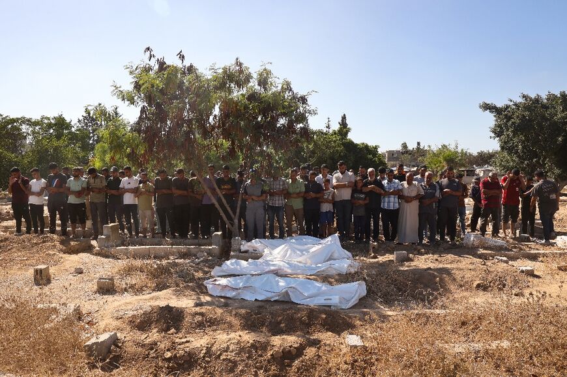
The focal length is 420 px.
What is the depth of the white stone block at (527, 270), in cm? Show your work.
Edges: (518, 270), (534, 270)
Real size ≈ 27.8 cm
Size in pixels = 534 − 518 = 16 px
Depth = focal length × real size / size in pixels = 420 × 27.8 / 16 = 729.8 cm
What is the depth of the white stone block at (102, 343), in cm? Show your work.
Edges: (84, 351), (118, 339)
Real size ≈ 37.9 cm
Size in pixels = √((118 − 84)² + (351 − 339)²) = 36 px
Depth = focal length × real size / size in pixels = 420 × 37.9 / 36 = 442.2 cm
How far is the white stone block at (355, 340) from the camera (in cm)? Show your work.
Edges: (345, 341), (362, 341)
Real size ≈ 18.2 cm
Size in pixels = 362 − 345 = 17 px
Depth = focal length × real size / size in pixels = 420 × 18.2 / 17 = 449.6 cm
